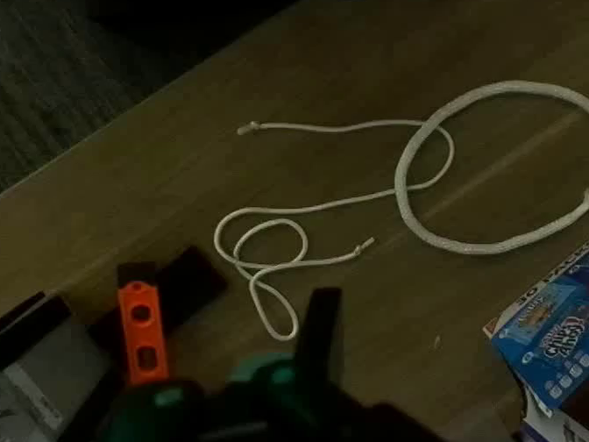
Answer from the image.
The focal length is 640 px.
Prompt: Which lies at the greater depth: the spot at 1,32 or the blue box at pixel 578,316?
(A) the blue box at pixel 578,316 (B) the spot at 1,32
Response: (B)

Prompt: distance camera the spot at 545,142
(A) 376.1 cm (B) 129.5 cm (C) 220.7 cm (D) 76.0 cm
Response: (D)

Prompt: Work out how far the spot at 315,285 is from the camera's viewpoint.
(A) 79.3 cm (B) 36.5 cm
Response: (A)

